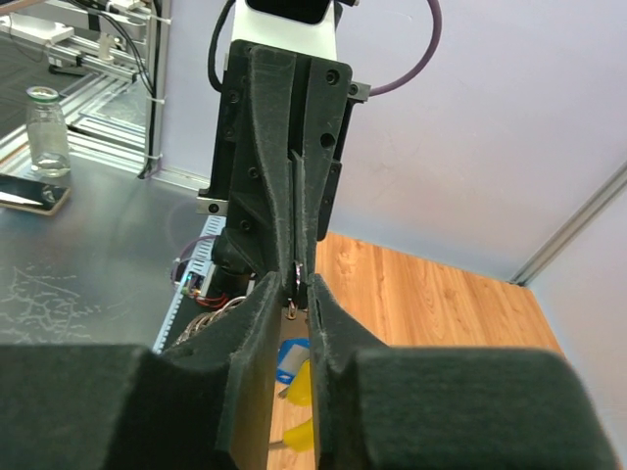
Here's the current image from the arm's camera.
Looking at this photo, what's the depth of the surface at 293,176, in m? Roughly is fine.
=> Roughly 0.18m from the viewpoint.
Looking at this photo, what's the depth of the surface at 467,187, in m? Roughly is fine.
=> Roughly 0.90m from the viewpoint.
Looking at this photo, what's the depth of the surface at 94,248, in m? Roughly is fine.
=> Roughly 0.68m from the viewpoint.
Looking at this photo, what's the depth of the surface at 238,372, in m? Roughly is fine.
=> Roughly 0.06m from the viewpoint.
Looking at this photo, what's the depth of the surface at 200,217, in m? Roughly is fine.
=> Roughly 0.82m from the viewpoint.
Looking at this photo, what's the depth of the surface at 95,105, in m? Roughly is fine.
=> Roughly 1.02m from the viewpoint.
